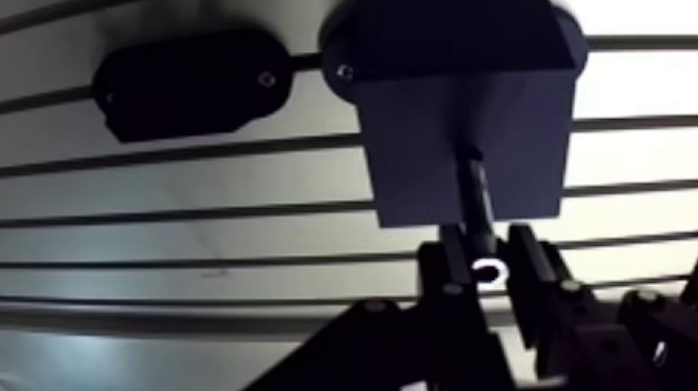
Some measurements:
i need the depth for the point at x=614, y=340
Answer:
around 10.4 centimeters
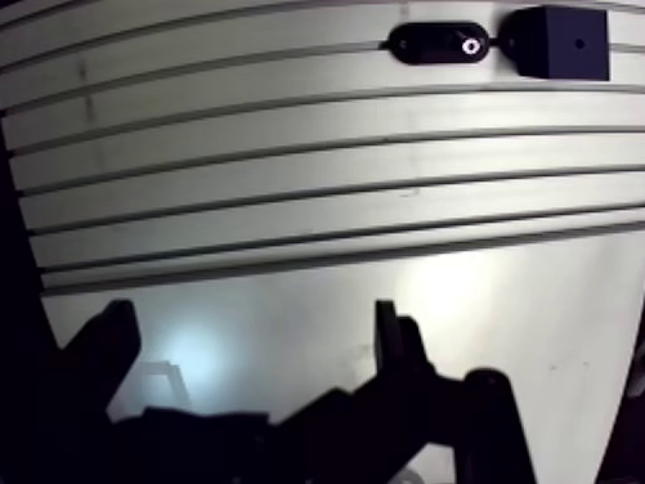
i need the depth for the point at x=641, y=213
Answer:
around 54.7 centimeters
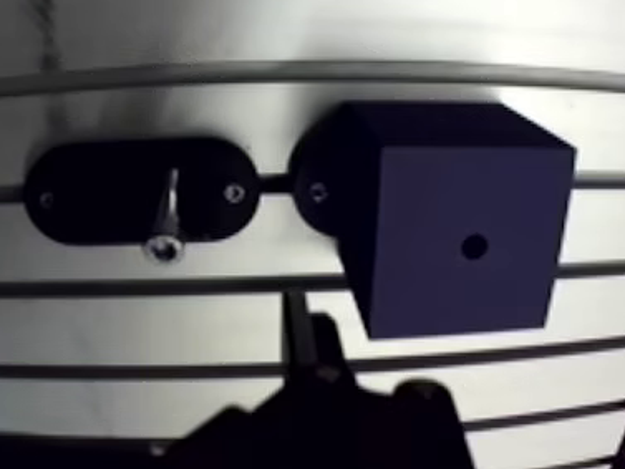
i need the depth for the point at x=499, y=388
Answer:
around 34.5 centimeters
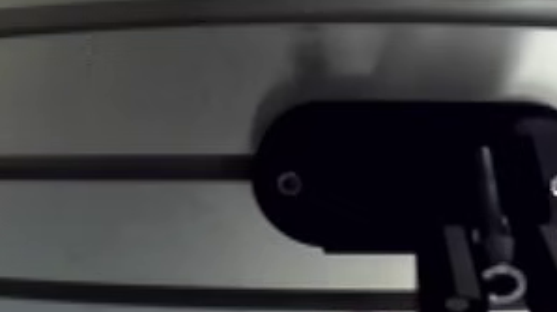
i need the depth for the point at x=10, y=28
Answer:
around 22.0 centimeters
